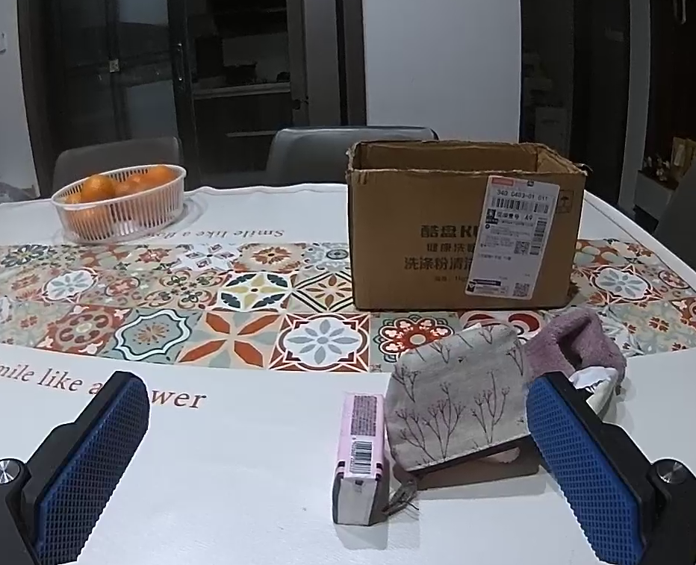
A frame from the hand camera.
Prompt: Determine whether the spot at pixel [594, 21] is positioned farther from the camera than the spot at pixel [134, 98].
Options: No | Yes
Response: Yes

Prompt: Tell me the distance between the spot at pixel [134, 98] and the spot at pixel [250, 36].
Options: 16.1 ft | 6.9 ft | 10.5 ft
Response: 6.9 ft

Prompt: How much farther into the scene does the spot at pixel [315, 89] lie than the spot at pixel [629, 419]?
Options: 16.1 ft | 8.7 ft | 2.5 ft | 4.7 ft
Response: 4.7 ft

Prompt: How much distance separates the camera from the spot at pixel [452, 272]?
Options: 2.5 ft | 1.5 ft
Response: 1.5 ft

Prompt: hey which is further back, the spot at pixel [23, 59] or the spot at pixel [250, 36]
Options: the spot at pixel [250, 36] | the spot at pixel [23, 59]
Response: the spot at pixel [250, 36]

Prompt: What's the as-the-crow-flies distance from the spot at pixel [315, 89] to the spot at pixel [23, 59]?
Options: 7.4 ft | 4.6 ft | 11.9 ft
Response: 4.6 ft

